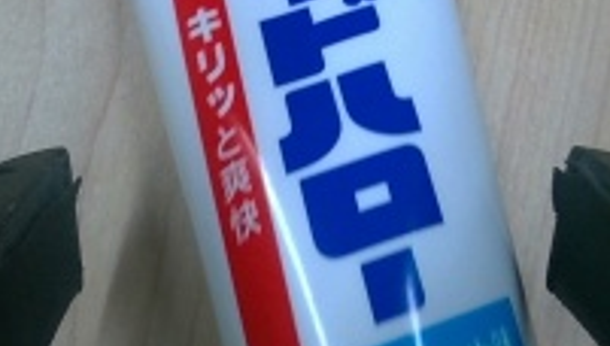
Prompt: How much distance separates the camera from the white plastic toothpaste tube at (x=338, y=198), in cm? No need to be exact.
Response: It's 9cm away.

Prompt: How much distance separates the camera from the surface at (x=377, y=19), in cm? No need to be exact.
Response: It's 10cm away.

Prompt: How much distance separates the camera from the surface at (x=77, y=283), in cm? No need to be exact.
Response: It's 10cm away.

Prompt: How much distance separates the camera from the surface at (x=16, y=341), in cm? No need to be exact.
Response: It's 7cm away.

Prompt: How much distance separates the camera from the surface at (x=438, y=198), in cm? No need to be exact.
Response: It's 9cm away.

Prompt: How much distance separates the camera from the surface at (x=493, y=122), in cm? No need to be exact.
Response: It's 12cm away.

